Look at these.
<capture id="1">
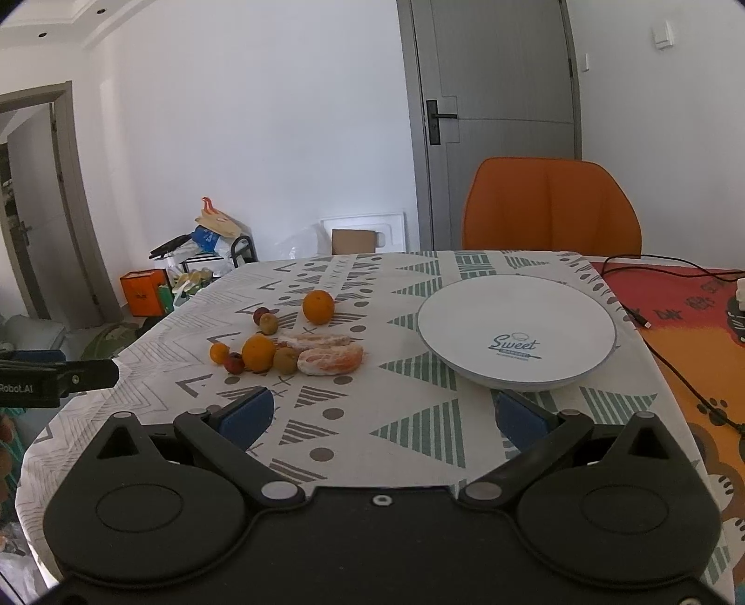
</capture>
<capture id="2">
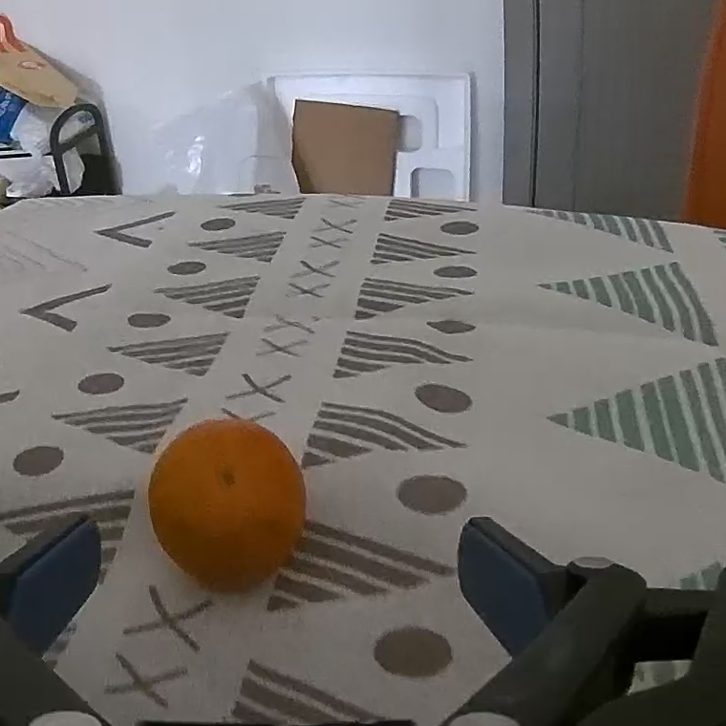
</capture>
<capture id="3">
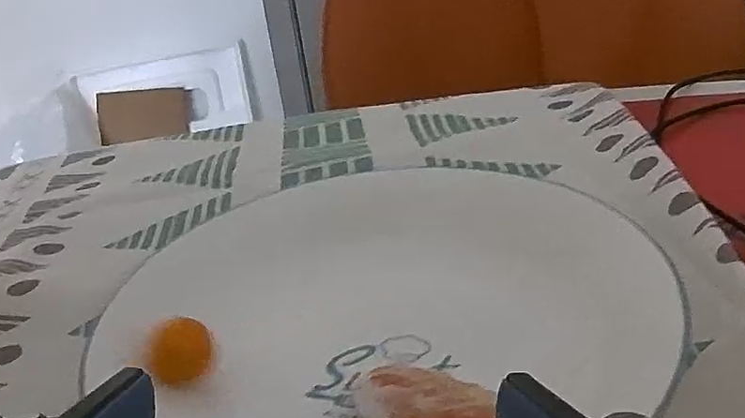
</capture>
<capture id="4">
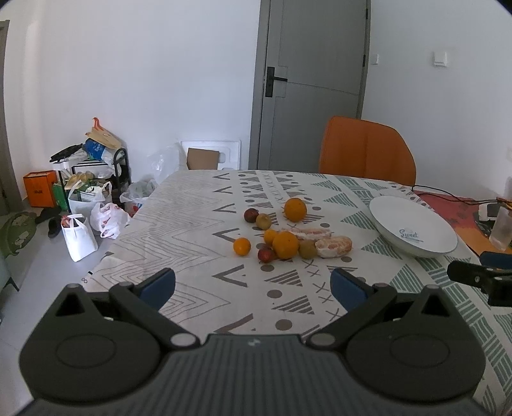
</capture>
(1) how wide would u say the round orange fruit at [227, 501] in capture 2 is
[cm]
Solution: To grasp the round orange fruit at [227, 501] in capture 2, the gripper must open about 4.2 cm.
